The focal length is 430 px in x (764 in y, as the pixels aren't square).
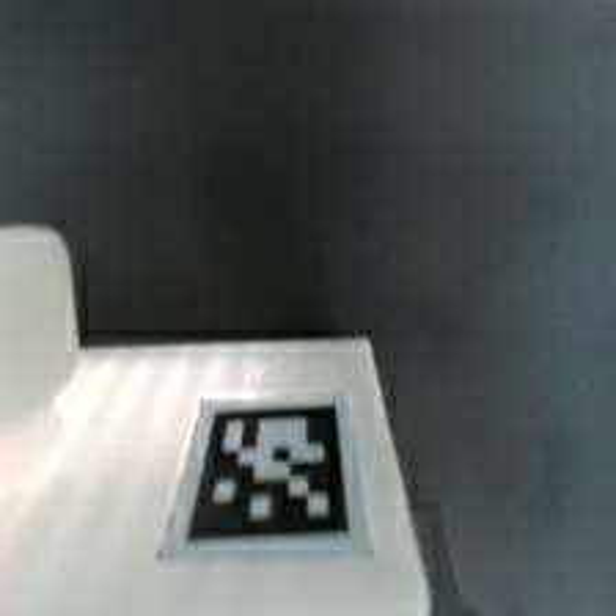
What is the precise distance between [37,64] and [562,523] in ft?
0.407

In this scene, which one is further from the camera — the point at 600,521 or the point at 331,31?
the point at 600,521

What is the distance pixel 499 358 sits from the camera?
9.4cm

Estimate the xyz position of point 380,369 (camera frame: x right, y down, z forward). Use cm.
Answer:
(1.5, 0.8, 9.4)

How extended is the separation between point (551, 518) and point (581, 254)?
3.6 cm

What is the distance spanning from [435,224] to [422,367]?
18 mm

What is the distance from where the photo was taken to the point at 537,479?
0.325 ft

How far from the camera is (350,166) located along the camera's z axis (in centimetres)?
8.6

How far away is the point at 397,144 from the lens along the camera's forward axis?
0.085 meters

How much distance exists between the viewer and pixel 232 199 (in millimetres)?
87

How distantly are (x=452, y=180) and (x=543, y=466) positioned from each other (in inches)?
1.73

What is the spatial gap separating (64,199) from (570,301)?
0.342ft

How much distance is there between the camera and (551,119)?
0.085m

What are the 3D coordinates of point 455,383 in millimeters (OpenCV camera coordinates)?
(31, 10, 95)

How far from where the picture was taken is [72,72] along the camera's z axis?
0.082m

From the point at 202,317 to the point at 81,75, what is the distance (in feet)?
0.112

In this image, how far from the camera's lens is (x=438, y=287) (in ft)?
0.298

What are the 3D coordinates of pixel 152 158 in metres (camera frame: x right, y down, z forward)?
(-0.031, -0.016, 0.085)

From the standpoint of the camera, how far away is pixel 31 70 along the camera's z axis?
0.270 ft
